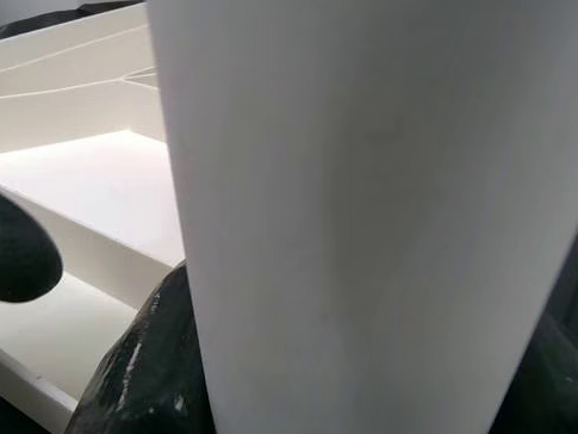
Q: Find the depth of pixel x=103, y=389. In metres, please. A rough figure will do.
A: From the lens, pixel x=103, y=389 is about 0.06 metres away.
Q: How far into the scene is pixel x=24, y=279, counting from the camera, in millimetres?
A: The depth of pixel x=24, y=279 is 96 millimetres.
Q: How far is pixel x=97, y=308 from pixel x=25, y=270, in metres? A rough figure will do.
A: Straight-line distance, pixel x=97, y=308 to pixel x=25, y=270: 0.08 metres.
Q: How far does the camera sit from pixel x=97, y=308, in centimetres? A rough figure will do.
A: Looking through the camera, pixel x=97, y=308 is about 17 centimetres away.
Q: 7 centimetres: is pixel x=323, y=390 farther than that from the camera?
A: No.
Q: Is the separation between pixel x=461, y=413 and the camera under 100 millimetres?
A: Yes.
